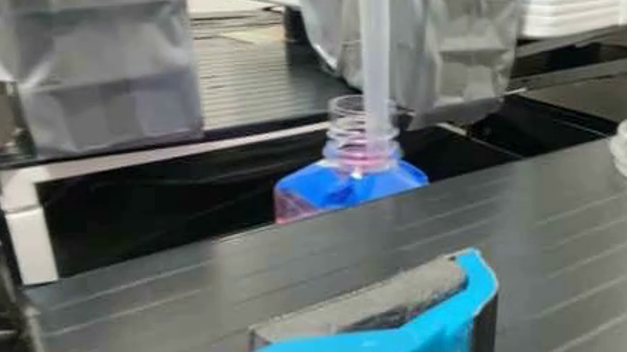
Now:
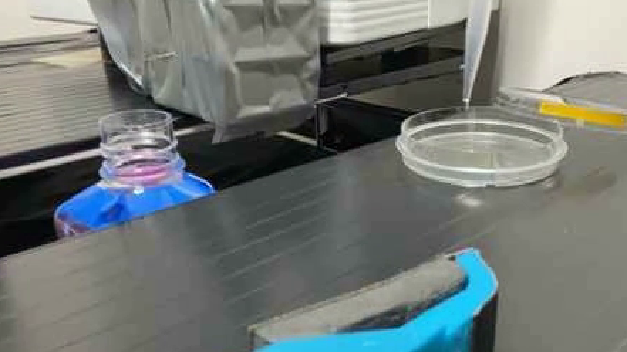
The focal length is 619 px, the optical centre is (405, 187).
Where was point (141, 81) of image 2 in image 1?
[335, 64]
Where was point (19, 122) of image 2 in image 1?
[229, 95]
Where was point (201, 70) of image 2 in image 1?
[404, 57]
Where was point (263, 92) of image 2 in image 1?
[459, 83]
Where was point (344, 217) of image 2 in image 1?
[575, 224]
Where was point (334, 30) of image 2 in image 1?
[531, 23]
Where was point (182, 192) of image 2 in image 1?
[402, 180]
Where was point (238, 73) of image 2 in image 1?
[440, 62]
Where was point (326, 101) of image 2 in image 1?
[505, 94]
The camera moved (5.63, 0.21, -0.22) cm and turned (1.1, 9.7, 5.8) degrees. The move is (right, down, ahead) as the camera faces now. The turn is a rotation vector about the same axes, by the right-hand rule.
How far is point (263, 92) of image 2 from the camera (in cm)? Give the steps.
In image 1: (459, 83)
Lens distortion: small
Without the rotation = (459, 83) rotated by (-1.1, -9.7, -5.8) degrees = (344, 95)
Shift in x = 344 - 263 = 81 px
Pixels from centre = 344 - 405 = -61 px
Depth = (focal length × move right - pixels from centre × move ahead) / shift = (619 × 5.63 - (-61) × (-0.22)) / 81 = (3484.97 - 13.42) / 81 = 3471.55 / 81 = 42.9 cm
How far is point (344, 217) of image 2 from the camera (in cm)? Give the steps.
In image 1: (575, 224)
Lens distortion: small
Without the rotation = (575, 224) rotated by (-1.1, -9.7, -5.8) degrees = (470, 223)
Shift in x = 470 - 344 = 126 px
Pixels from centre = 470 - 405 = 65 px
Depth = (focal length × move right - pixels from centre × move ahead) / shift = (619 × 5.63 - 65 × (-0.22)) / 126 = (3484.97 - (-14.3)) / 126 = 3499.27 / 126 = 27.8 cm
